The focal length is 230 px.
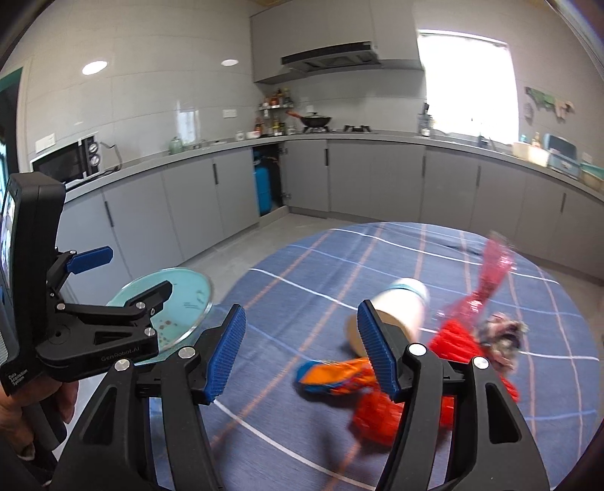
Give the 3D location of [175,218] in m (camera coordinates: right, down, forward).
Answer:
(-0.776, -0.185, 1.309)

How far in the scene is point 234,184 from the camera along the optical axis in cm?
166.3

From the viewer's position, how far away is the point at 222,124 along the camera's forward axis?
78.63 inches

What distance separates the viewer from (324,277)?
33.2 centimetres

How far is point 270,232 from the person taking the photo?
1.97 m

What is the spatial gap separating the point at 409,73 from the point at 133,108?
7.929 ft

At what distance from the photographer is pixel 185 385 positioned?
2.19 inches

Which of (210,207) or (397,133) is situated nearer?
(210,207)

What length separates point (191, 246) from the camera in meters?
1.47

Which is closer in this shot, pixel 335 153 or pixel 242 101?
pixel 335 153

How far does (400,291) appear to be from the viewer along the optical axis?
0.712 ft

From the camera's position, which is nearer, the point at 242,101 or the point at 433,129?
the point at 433,129

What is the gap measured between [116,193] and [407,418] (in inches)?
54.31

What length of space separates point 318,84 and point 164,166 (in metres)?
1.92

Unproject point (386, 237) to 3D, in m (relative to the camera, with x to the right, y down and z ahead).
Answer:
(0.167, -0.019, 0.424)

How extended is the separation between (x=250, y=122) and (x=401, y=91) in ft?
5.30

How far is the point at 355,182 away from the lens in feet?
6.02

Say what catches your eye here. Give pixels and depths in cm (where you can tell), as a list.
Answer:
- bin (188,295): 41.6 cm
- counter (377,177): 170.9 cm
- grey crumpled scrap (502,332)
- orange-and-blue wrapper (332,377): 16.0 cm
- blue cylinder (263,188): 206.5 cm
- microwave (63,164)
